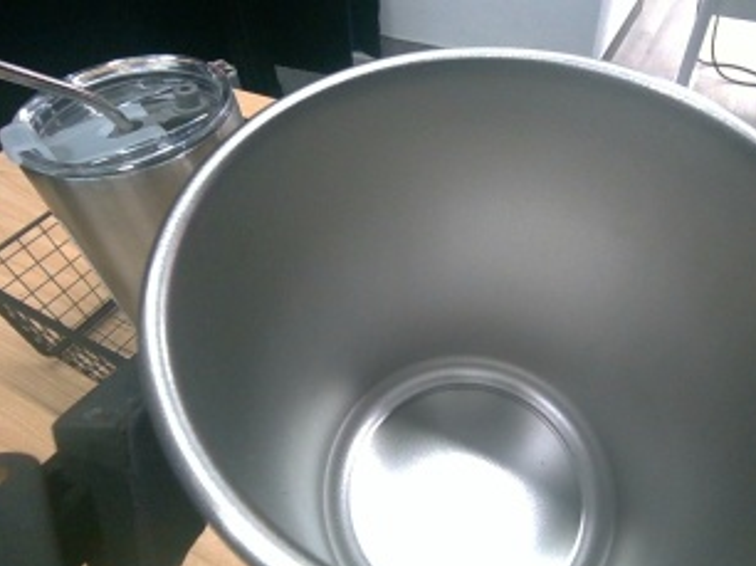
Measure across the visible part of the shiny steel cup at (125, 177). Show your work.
Actual size ~ 8.4 cm
Endpoints: (64, 223), (233, 99)
Size in pixels = sqrt((233 - 64)**2 + (223 - 99)**2) = 210 px
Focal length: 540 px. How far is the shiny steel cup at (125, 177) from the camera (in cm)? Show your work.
Depth = focal length * actual size / size in pixels = 540 * 8.4 / 210 = 21.6 cm
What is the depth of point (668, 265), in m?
0.098
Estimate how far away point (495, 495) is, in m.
0.117
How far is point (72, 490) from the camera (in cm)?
6.3
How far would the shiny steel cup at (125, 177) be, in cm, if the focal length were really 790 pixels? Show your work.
Depth = focal length * actual size / size in pixels = 790 * 8.4 / 210 = 31.6 cm
